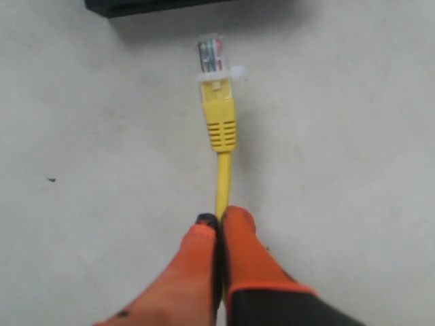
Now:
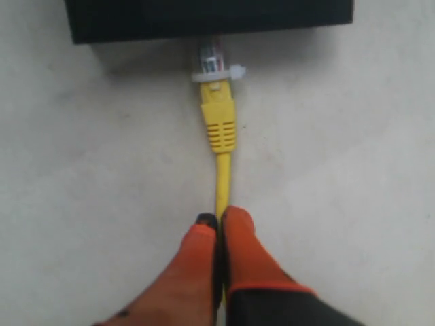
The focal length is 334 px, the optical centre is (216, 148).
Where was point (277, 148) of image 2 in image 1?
[281, 83]
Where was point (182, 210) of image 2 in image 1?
[201, 148]
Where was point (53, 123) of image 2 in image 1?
[91, 77]
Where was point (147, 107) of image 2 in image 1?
[161, 56]
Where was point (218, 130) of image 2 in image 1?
moved
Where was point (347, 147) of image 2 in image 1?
[352, 76]
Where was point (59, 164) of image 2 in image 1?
[98, 110]
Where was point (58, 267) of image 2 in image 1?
[104, 200]
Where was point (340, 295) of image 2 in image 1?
[373, 235]
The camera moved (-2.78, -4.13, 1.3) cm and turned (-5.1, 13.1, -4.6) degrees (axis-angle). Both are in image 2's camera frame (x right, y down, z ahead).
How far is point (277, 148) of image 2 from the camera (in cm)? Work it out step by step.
Same point in image 1: (281, 83)
Lens distortion: small
With the camera's turn undone = (281, 83) rotated by (5.1, -13.1, 4.6) degrees = (211, 55)
Parallax in y = 55 - 148 = -93 px
Pixels from centre = 55 - 148 = -93 px
Depth = (focal length · move down - pixels from centre · move ahead) / parallax = (334 · (-4.13) - (-93) · 1.3) / (-93) = (-1379.42 - (-120.9)) / (-93) = -1258.52 / (-93) = 13.5 cm
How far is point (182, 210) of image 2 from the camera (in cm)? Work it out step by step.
Same point in image 1: (201, 148)
Lens distortion: small
With the camera's turn undone = (201, 148) rotated by (5.1, -13.1, 4.6) degrees = (123, 113)
Parallax in y = 113 - 210 = -97 px
Pixels from centre = 113 - 148 = -35 px
Depth = (focal length · move down - pixels from centre · move ahead) / parallax = (334 · (-4.13) - (-35) · 1.3) / (-97) = (-1379.42 - (-45.5)) / (-97) = -1333.92 / (-97) = 13.8 cm
